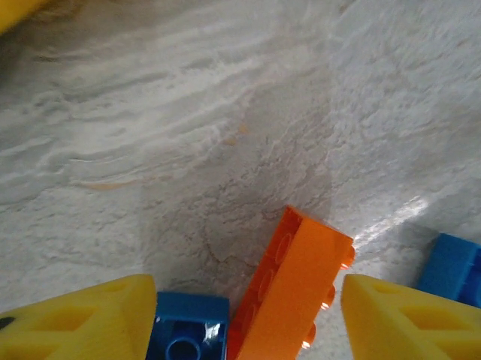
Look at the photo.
**Question:** To slide the blue brick at (187,330) horizontally in the image until it touches the orange brick at (297,292), which way does the blue brick at (187,330) move, left or right?
**Answer:** right

**Question:** Suppose a hand passes sideways just in front of the lens, blocking the orange brick at (297,292) earlier than the blue brick at (187,330). From which side, right or left, did it enter?
**Answer:** right

